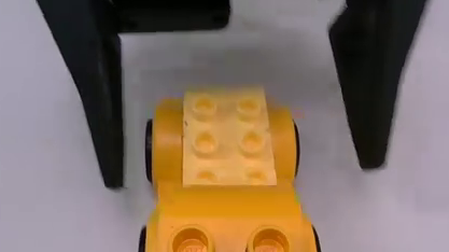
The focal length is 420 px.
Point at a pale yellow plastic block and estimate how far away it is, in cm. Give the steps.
Pixel: (226, 138)
Opposite edges: (183, 137), (270, 137)
Size in pixels = 270 - 183 = 87 px
Actual size ~ 3.1 cm
Distance = focal length * actual size / size in pixels = 420 * 3.1 / 87 = 15.0 cm
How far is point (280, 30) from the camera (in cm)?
24.8
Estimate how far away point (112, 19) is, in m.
0.168
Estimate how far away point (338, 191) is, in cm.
18.7
